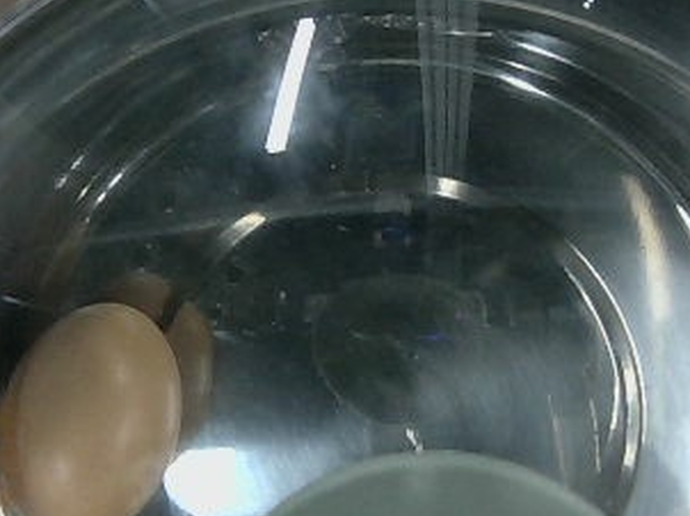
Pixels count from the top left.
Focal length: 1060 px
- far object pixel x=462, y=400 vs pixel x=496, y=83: pixel x=462, y=400
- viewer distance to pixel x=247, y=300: 29.1 centimeters
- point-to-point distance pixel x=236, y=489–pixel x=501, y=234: 10.1 centimeters
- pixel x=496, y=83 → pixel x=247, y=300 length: 9.1 centimeters
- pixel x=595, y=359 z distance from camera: 29.3 centimeters
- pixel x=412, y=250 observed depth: 29.1 centimeters
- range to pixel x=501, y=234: 28.8 centimeters
